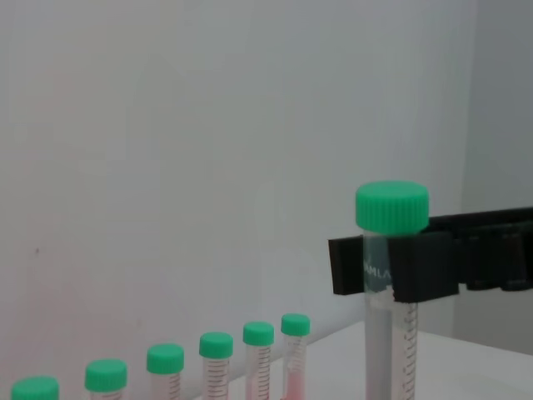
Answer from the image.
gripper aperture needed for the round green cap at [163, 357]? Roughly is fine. roughly 2 cm
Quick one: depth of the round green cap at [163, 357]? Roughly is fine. roughly 29 cm
